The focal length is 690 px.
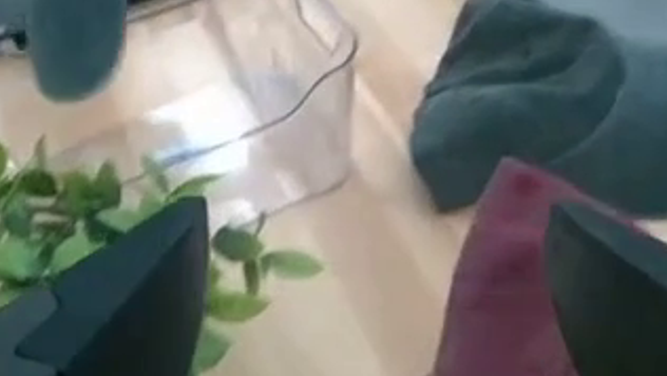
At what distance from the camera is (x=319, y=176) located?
48.8 cm

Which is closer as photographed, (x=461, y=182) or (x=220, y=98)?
(x=461, y=182)

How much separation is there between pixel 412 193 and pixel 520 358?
10.20 inches

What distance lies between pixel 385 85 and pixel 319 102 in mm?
55

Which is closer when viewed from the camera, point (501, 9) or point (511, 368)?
point (511, 368)

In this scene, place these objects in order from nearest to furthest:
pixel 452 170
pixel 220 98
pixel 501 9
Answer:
pixel 452 170 → pixel 501 9 → pixel 220 98

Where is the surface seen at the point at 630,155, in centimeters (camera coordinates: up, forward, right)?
(2.1, 43.1, 18.3)

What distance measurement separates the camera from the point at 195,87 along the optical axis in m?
0.57

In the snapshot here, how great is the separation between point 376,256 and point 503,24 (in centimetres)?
19.9

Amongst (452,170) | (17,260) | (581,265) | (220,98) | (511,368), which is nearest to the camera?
(581,265)

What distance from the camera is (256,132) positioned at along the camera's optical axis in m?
0.52

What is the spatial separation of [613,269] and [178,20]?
2.007 ft

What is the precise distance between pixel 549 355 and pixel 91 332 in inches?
6.70

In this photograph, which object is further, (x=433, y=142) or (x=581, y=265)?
(x=433, y=142)

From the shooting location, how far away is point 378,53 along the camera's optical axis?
1.897 feet

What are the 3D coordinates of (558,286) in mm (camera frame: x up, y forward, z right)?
(-14, 103, 33)

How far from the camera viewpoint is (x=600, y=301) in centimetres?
9.1

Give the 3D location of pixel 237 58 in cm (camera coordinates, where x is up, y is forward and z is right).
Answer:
(11.5, 59.6, -8.5)

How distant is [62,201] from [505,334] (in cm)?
19.2

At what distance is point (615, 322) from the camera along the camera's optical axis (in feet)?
0.29

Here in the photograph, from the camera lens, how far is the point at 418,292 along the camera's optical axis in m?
0.42

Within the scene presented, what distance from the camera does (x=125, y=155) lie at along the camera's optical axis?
1.723 feet

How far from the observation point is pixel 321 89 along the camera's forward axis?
551 mm
